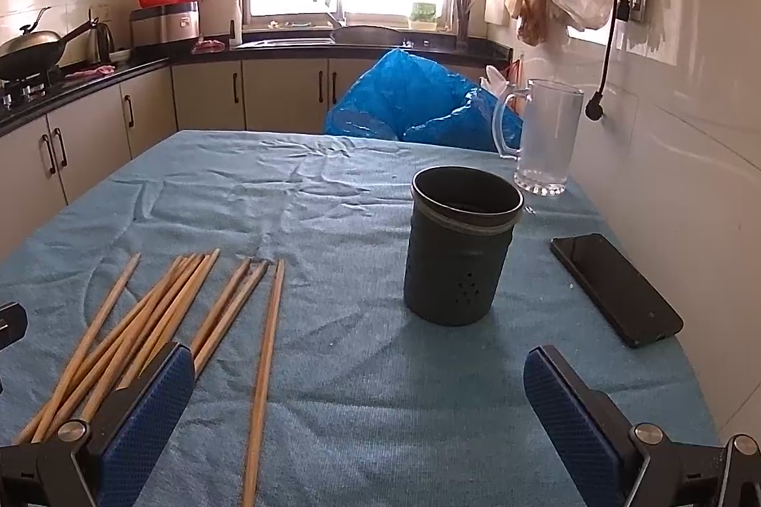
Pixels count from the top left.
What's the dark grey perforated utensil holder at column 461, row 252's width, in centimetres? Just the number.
7.1
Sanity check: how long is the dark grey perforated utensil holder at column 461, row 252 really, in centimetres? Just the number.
12.4
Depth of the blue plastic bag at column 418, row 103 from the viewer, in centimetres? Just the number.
87.5
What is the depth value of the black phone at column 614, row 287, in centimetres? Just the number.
31.9
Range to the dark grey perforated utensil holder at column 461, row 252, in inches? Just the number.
10.2
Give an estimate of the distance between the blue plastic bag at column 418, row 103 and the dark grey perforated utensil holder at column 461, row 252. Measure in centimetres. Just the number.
69.2
